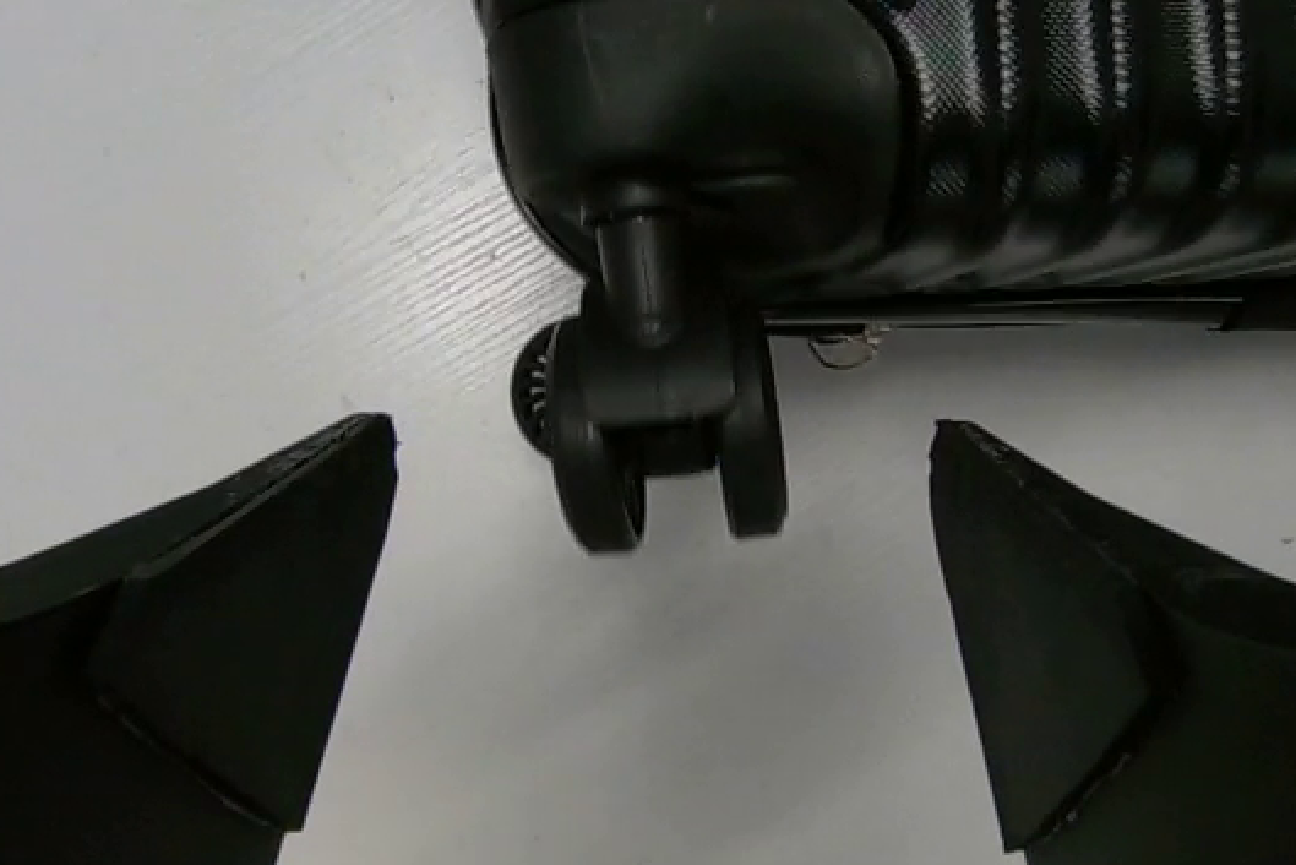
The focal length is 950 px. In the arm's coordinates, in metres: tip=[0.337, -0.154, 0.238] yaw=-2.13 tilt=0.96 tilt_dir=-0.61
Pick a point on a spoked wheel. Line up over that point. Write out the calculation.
Spoked wheel: at (750, 432)
Going straight down, the gripper lands at: (657, 430)
Gap right in the picture ≈ 0.021 m
Gap up in the picture ≈ -0.001 m
Picture right, in the arm's axes = (cos(yaw), sin(yaw)) = (cos(-2.13), sin(-2.13)) = (-0.531, -0.848)
Picture up, in the arm's axes = (-sin(yaw), cos(yaw)) = (0.848, -0.531)
Move = gap right × picture right + gap up × picture up = 0.021 × (-0.531, -0.848) + (-0.001) × (0.848, -0.531) = (-0.012, -0.017) m
New position = tip + move = (0.337, -0.154) + (-0.012, -0.017) = (0.325, -0.171) m
Distance to move = √((-0.012)² + (-0.017)²) = 0.021 m
Lined up before the move (within 0.02 m)? 0.021 ≥ 0.02, so no
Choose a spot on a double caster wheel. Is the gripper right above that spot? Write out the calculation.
Double caster wheel: at (603, 469)
Going straight down, the gripper lands at: (657, 430)
Gap right in the picture ≈ -0.010 m
Gap up in the picture ≈ -0.008 m
Picture right, in the arm's axes = (cos(yaw), sin(yaw)) = (cos(-2.13), sin(-2.13)) = (-0.531, -0.848)
Picture up, in the arm's axes = (-sin(yaw), cos(yaw)) = (0.848, -0.531)
Move = gap right × picture right + gap up × picture up = -0.010 × (-0.531, -0.848) + (-0.008) × (0.848, -0.531) = (-0.001, 0.013) m
New position = tip + move = (0.337, -0.154) + (-0.001, 0.013) = (0.336, -0.141) m
Distance to move = √((-0.001)² + 0.013²) = 0.013 m
Lined up (within 0.02 m)? 0.013 < 0.02, so yes
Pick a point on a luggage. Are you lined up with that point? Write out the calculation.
Luggage: at (888, 30)
Going straight down, the gripper lands at: (657, 430)
Gap right in the picture ≈ 0.041 m
Gap up in the picture ≈ 0.072 m
Picture right, in the arm's axes = (cos(yaw), sin(yaw)) = (cos(-2.13), sin(-2.13)) = (-0.531, -0.848)
Picture up, in the arm's axes = (-sin(yaw), cos(yaw)) = (0.848, -0.531)
Move = gap right × picture right + gap up × picture up = 0.041 × (-0.531, -0.848) + 0.072 × (0.848, -0.531) = (0.039, -0.073) m
New position = tip + move = (0.337, -0.154) + (0.039, -0.073) = (0.376, -0.227) m
Distance to move = √(0.039² + (-0.073)²) = 0.083 m
Lined up (within 0.02 m)? 0.083 ≥ 0.02, so no
